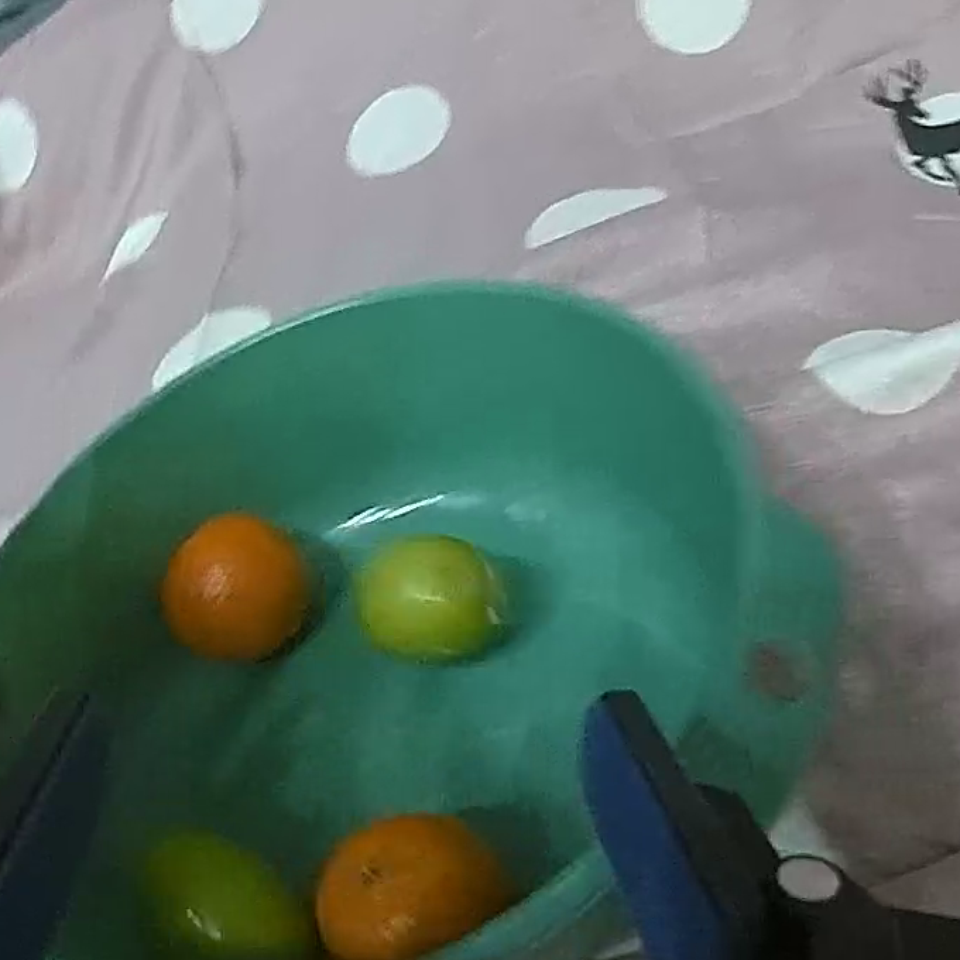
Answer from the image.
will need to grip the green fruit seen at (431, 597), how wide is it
About 4.0cm across.
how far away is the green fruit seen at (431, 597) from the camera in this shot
Looks like 22.6cm.
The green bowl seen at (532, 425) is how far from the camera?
The depth is 24.8cm.
